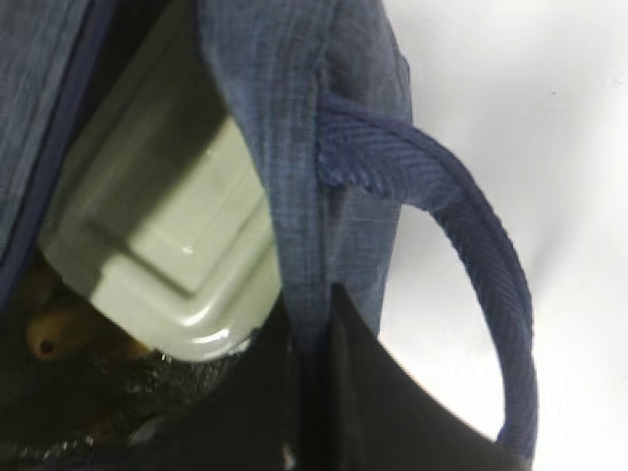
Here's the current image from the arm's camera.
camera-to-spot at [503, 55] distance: 26.1 cm
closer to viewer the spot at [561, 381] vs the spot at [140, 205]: the spot at [140, 205]
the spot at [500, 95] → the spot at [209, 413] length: 24.1 cm
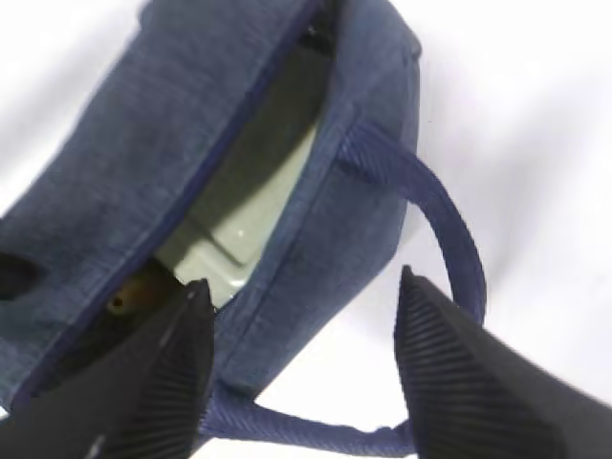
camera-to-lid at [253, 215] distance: 23.2 cm
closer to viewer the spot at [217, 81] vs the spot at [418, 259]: the spot at [217, 81]
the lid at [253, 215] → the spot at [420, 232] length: 13.7 cm
